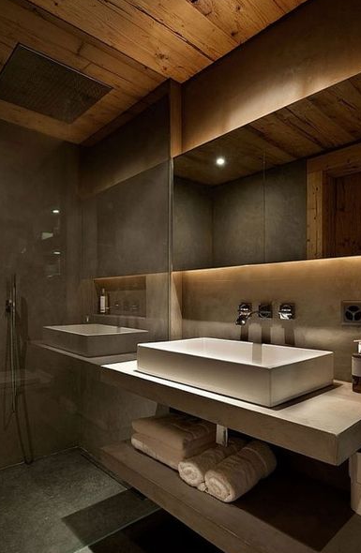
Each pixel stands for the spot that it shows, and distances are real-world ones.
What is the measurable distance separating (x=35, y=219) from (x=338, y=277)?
4.90ft

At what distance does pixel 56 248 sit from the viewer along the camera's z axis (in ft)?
6.37

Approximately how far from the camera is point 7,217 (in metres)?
1.75

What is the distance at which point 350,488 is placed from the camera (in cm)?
146

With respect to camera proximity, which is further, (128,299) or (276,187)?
(128,299)

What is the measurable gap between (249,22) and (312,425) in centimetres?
188

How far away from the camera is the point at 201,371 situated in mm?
1378

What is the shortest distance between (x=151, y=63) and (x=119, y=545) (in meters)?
2.67

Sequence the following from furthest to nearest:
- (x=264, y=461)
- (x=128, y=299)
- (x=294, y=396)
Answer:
(x=128, y=299), (x=264, y=461), (x=294, y=396)

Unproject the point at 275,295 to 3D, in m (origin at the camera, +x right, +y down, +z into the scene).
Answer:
(0.46, 0.10, 1.84)

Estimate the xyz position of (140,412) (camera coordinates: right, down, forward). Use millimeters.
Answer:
(-254, 854, 2178)

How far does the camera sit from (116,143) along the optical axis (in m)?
2.35

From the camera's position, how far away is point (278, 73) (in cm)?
186

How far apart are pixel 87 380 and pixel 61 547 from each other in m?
0.84

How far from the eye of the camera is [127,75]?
2234 mm

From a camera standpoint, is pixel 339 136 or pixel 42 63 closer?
pixel 339 136

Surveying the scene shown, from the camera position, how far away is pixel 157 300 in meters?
2.33

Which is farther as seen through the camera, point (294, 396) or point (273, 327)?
point (273, 327)

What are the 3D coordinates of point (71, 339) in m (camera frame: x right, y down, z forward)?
(-0.61, 0.36, 1.95)

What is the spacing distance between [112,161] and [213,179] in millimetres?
657

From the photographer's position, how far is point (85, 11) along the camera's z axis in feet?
6.01

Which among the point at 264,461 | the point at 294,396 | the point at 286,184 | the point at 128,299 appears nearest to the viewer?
the point at 294,396

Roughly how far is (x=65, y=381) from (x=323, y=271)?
1.44 m
